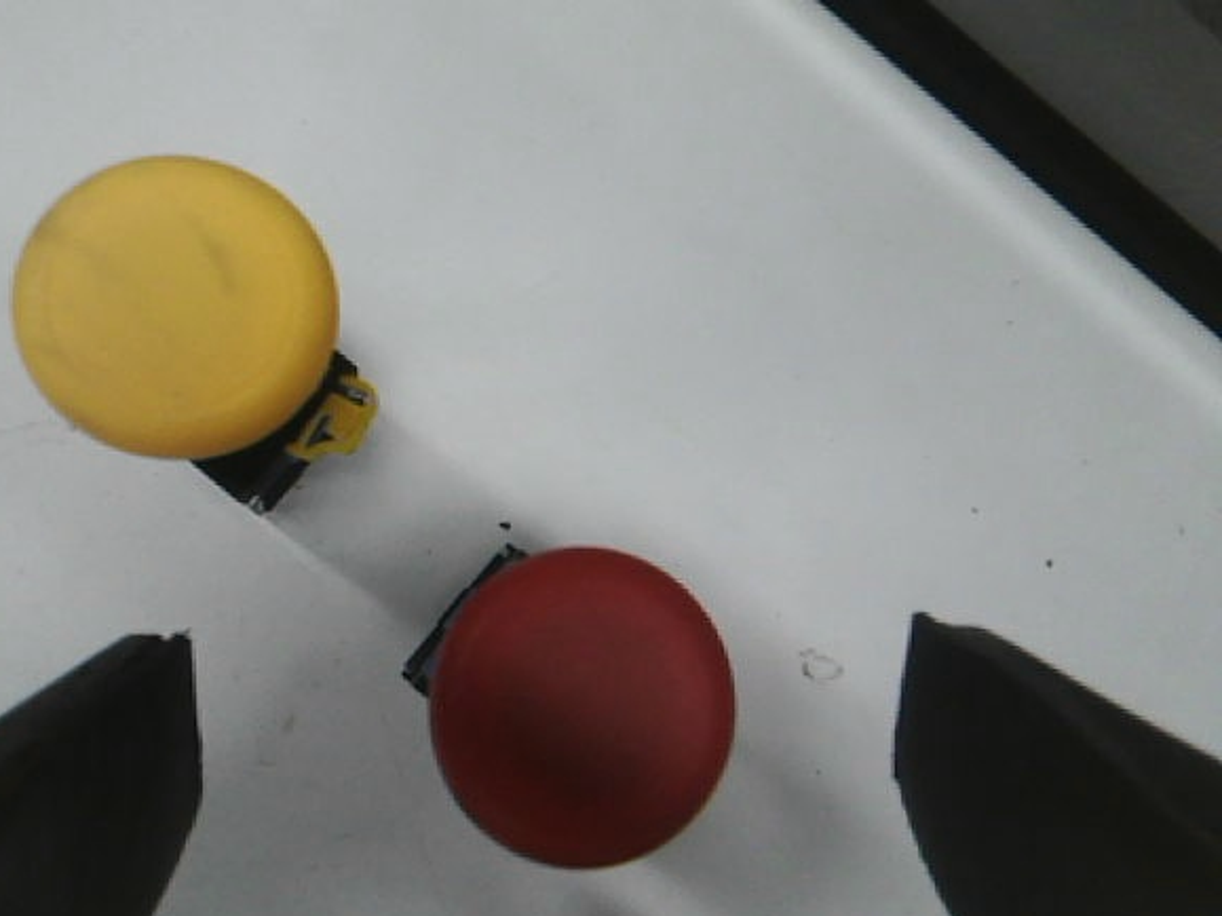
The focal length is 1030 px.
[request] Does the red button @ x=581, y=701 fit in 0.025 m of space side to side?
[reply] no
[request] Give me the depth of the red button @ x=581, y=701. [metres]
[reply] Roughly 0.129 m.
